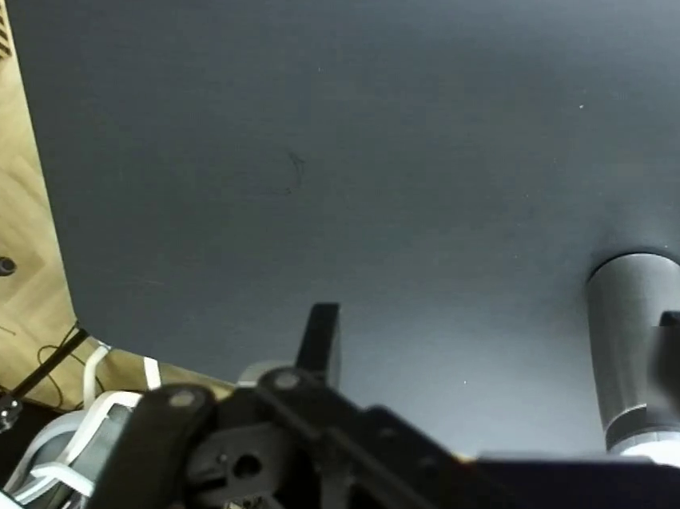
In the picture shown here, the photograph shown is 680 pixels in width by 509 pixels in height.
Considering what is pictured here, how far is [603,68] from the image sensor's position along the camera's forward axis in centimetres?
46.7

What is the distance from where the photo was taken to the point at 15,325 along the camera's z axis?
2.275 meters

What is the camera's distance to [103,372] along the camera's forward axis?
2.131 metres

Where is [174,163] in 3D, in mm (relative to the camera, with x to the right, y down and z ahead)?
(-179, -100, 659)

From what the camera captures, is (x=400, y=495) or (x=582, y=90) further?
(x=582, y=90)

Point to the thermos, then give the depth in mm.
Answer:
(632, 322), 470 mm

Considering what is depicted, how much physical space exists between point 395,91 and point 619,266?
26.7cm

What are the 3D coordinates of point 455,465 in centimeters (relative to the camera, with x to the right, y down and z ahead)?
(1.7, 3.1, 8.3)

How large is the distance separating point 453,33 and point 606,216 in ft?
0.718

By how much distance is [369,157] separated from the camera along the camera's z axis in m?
0.578

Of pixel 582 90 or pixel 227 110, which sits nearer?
pixel 582 90

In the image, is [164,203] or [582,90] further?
[164,203]

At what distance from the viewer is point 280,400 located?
11.0cm

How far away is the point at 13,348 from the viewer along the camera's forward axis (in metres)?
2.360

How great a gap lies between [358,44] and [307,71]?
0.057 m

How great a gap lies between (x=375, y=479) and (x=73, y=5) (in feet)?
2.102

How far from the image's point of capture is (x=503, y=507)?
0.072m

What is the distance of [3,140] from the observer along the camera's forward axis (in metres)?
1.802
